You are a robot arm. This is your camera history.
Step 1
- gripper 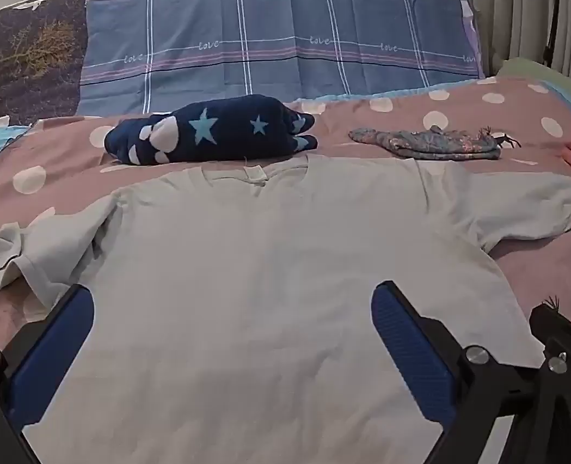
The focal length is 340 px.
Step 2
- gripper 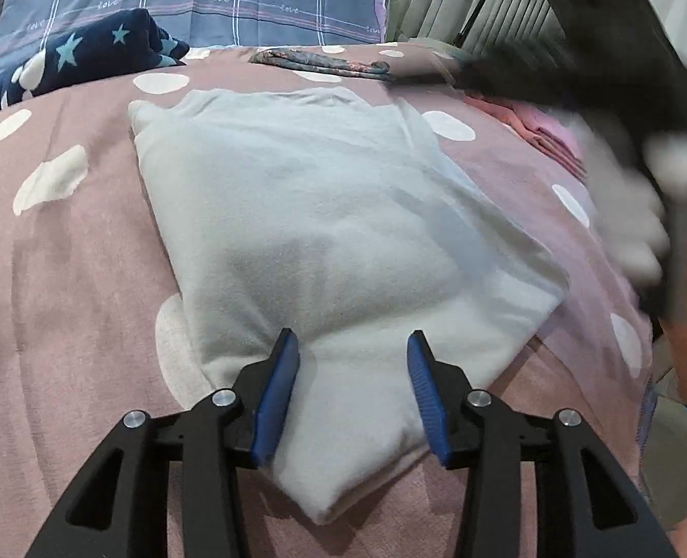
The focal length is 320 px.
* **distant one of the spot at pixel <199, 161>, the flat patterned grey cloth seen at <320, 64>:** the flat patterned grey cloth seen at <320, 64>
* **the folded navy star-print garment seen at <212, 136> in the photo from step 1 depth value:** 47.6 cm
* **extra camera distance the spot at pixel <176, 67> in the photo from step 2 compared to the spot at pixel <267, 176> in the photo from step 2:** 12.3 cm
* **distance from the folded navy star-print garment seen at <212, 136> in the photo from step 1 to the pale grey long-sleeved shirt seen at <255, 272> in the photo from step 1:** 25.6 cm
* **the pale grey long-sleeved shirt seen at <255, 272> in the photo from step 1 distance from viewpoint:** 31.3 cm
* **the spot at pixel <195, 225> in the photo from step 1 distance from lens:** 36.7 cm
